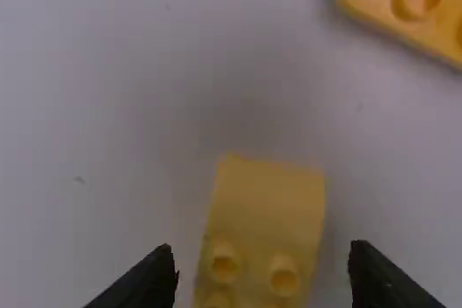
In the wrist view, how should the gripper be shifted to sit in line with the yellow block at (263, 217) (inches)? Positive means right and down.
0.0, -0.6
